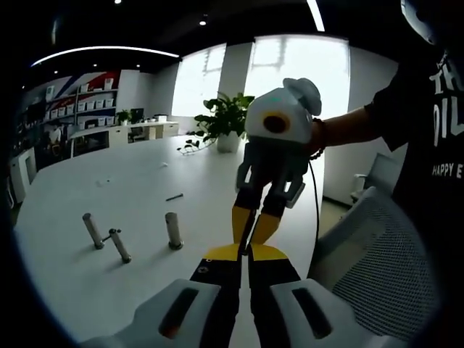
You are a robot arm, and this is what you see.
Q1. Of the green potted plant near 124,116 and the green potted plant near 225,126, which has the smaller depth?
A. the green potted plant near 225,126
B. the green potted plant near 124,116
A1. A

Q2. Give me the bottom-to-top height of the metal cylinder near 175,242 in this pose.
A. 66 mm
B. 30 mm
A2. A

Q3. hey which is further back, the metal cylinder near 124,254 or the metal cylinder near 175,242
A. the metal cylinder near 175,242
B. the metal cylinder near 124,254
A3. A

